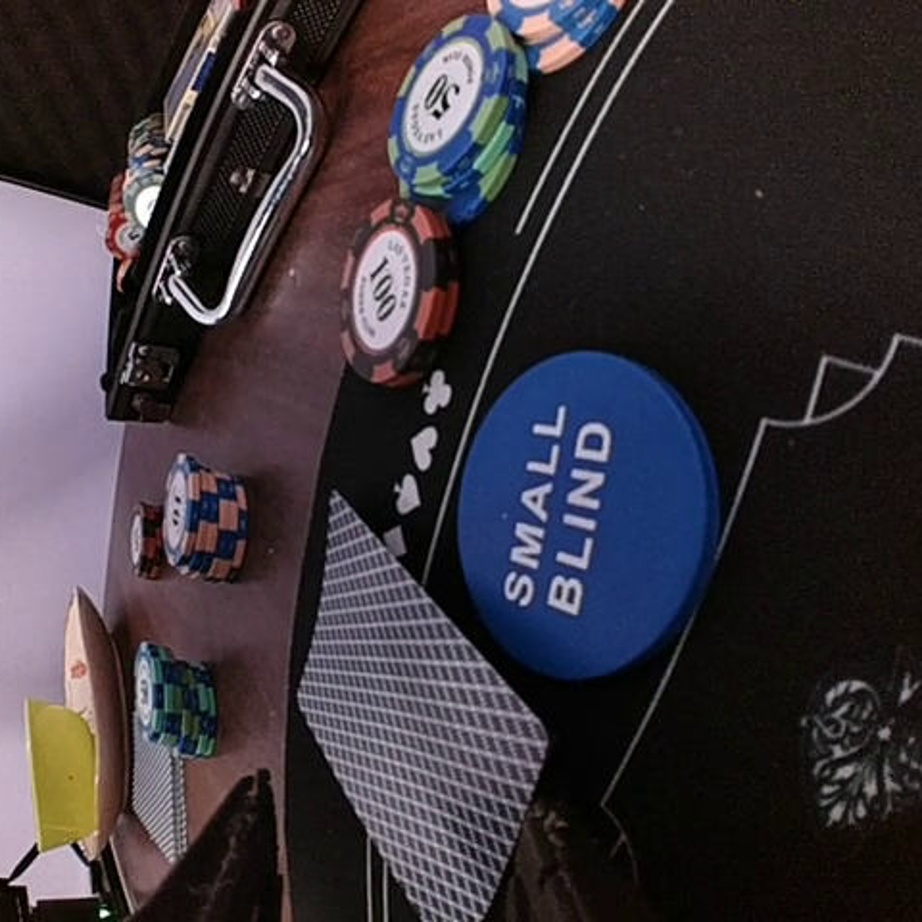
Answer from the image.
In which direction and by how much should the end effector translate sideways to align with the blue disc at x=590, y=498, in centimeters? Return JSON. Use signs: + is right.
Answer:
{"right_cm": 2.8}
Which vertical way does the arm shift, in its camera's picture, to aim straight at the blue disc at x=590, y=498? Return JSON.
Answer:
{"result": "up"}
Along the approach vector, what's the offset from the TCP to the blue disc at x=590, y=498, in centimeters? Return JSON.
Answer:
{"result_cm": 1.6}
